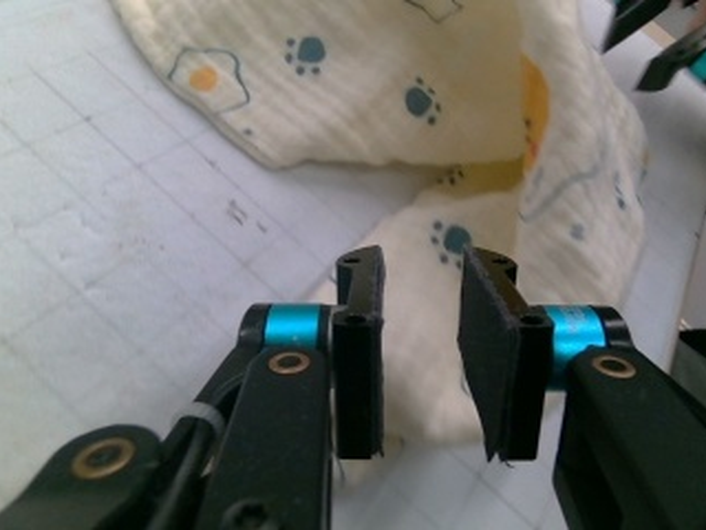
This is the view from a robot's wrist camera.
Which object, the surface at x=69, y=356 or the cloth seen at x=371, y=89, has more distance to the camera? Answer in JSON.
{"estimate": "cloth seen at x=371, y=89"}

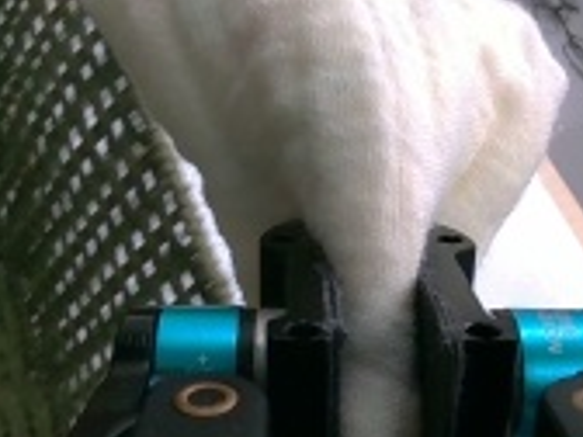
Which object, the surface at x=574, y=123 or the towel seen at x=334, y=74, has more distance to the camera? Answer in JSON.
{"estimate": "surface at x=574, y=123"}

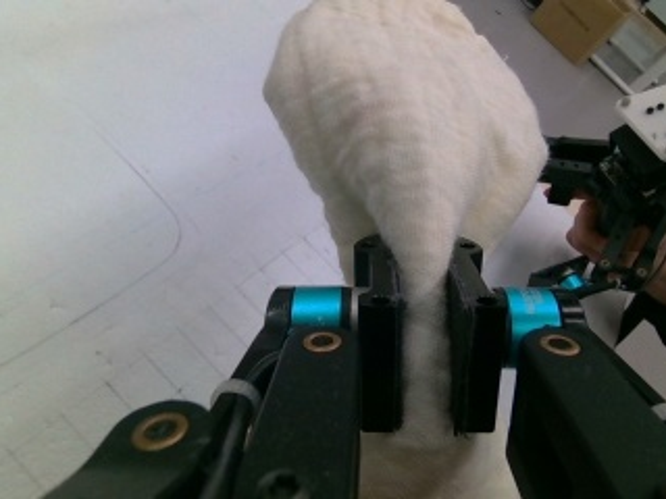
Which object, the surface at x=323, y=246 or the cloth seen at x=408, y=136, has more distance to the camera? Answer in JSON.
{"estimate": "surface at x=323, y=246"}

